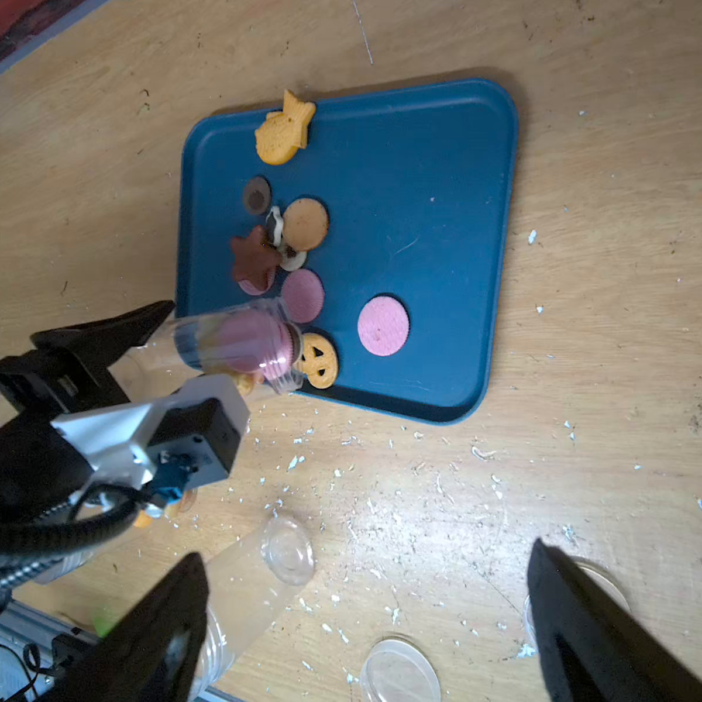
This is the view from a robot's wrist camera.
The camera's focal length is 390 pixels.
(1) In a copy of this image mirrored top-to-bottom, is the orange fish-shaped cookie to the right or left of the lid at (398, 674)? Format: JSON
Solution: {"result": "left"}
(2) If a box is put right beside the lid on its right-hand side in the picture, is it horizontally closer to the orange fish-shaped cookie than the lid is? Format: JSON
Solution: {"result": "no"}
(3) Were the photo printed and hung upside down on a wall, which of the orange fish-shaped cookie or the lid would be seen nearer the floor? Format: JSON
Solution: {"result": "the orange fish-shaped cookie"}
